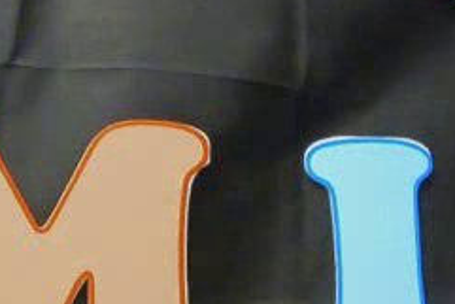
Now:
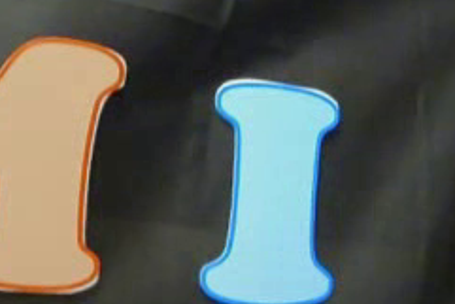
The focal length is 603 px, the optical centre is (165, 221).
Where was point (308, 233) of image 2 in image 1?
[417, 288]
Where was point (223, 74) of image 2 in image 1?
[308, 136]
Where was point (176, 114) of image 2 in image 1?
[266, 183]
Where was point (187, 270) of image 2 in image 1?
out of view
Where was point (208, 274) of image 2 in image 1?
out of view
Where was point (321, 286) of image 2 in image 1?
out of view
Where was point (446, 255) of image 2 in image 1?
out of view
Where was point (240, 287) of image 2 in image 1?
out of view
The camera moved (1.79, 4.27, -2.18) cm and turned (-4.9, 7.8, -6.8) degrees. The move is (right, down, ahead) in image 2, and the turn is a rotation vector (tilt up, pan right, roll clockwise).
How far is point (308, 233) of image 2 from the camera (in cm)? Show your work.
Same point in image 1: (417, 288)
Lens distortion: too large to triangulate
Estimated depth: about 69.1 cm
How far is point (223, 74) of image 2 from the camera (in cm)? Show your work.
Same point in image 1: (308, 136)
Lens distortion: too large to triangulate
Estimated depth: about 67.9 cm
